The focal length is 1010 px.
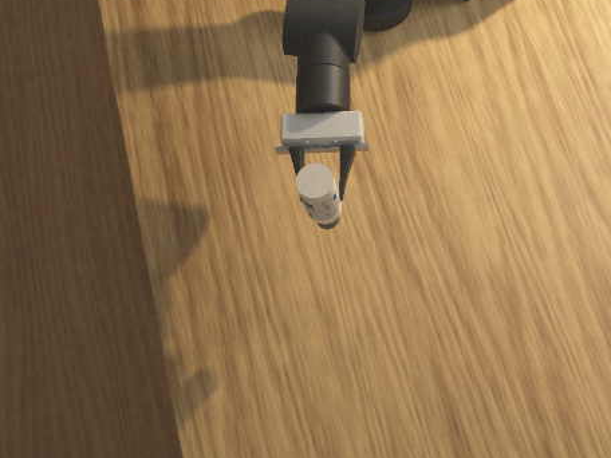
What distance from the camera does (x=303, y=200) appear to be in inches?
45.03

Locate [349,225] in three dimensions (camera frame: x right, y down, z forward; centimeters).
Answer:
(5.9, -0.5, 137.2)

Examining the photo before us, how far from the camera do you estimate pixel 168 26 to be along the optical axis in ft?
5.009

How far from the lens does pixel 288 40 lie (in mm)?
1237

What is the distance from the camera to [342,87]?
1205 millimetres

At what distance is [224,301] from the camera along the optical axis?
52.57 inches

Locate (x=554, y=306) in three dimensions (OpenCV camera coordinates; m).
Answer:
(0.322, 0.100, 1.308)

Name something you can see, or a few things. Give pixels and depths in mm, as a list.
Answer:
- bottle (319,194): 1120 mm

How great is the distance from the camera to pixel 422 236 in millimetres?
1359

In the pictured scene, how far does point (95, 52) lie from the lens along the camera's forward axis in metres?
2.276

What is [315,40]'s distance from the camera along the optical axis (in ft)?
4.003
